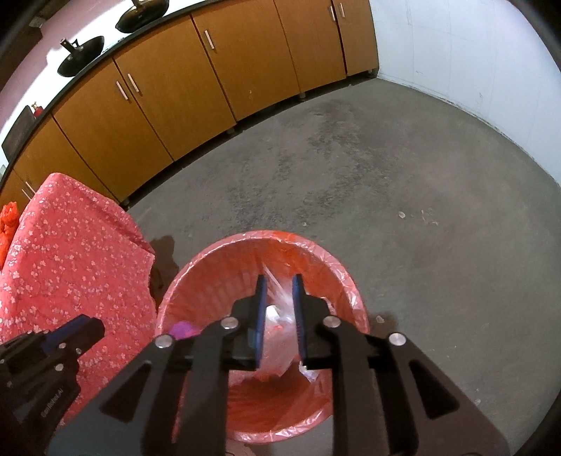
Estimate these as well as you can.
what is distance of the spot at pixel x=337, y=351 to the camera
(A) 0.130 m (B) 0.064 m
(B)

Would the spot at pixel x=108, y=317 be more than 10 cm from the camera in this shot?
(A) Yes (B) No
(A)

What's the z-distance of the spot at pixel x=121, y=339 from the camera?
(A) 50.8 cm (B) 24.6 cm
(B)

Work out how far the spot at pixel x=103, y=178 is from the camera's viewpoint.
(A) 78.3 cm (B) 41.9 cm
(A)

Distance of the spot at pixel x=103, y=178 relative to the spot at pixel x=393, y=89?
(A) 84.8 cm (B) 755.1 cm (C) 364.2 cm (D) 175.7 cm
(D)

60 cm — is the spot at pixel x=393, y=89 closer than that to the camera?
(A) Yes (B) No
(B)

